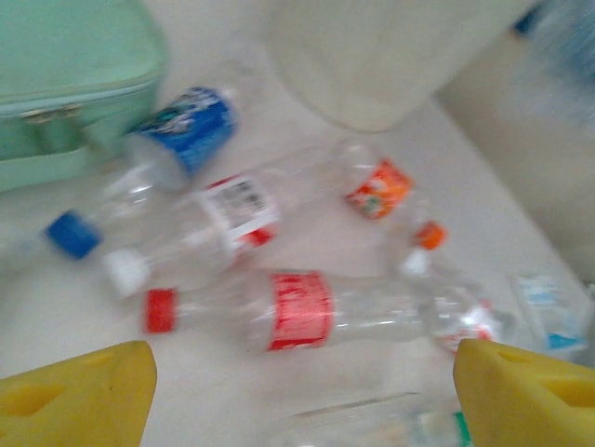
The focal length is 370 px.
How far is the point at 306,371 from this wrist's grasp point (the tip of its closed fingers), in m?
0.230

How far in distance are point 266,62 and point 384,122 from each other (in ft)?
0.547

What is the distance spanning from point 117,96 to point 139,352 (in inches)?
8.47

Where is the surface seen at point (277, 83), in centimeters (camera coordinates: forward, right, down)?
(44.7, -2.5, -17.1)

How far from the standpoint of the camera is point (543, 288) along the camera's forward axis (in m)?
0.500

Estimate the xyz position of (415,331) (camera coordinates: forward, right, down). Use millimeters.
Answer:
(326, 105, 96)

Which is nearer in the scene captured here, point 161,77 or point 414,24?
point 161,77

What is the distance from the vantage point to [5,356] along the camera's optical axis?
22.5 cm

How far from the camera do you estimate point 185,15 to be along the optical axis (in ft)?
1.410

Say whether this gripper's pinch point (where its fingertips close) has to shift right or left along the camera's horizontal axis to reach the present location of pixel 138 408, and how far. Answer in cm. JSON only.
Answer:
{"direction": "left", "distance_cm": 3.9}

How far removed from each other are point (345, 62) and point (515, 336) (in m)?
0.377

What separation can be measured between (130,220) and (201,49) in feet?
0.760

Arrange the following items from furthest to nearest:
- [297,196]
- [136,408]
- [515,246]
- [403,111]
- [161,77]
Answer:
[515,246], [403,111], [297,196], [161,77], [136,408]

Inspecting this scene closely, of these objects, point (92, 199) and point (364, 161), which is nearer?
point (92, 199)

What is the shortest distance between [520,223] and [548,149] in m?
0.135

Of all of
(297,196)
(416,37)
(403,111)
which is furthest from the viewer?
(403,111)

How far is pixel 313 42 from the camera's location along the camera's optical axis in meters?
0.388

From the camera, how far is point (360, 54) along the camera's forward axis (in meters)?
0.378

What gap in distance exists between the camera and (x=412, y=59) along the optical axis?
0.365m

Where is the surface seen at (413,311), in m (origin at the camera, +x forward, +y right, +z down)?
(0.324, 0.102, 0.078)

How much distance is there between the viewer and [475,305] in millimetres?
343

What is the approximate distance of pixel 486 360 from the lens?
78 millimetres

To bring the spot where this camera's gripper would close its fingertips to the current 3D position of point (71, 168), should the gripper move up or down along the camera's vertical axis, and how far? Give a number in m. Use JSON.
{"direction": "up", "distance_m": 0.074}

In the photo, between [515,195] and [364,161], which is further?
[515,195]

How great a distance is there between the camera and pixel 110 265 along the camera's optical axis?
234 millimetres

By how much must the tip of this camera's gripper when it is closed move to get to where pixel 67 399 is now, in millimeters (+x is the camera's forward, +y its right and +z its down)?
(-29, -43, -3)
